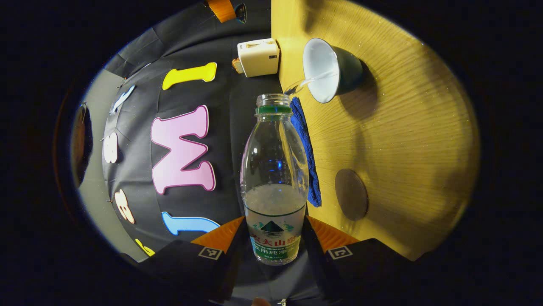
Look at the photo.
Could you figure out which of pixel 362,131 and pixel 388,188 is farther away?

Pixel 362,131 is further.

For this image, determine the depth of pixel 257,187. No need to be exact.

Close to 98 millimeters.

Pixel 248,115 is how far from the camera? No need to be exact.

Maybe 521 millimeters.

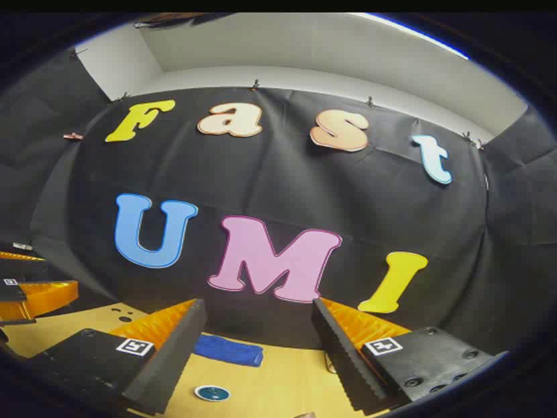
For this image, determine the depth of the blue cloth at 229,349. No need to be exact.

Close to 577 millimeters.

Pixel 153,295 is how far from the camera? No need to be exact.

Maybe 611 millimeters.

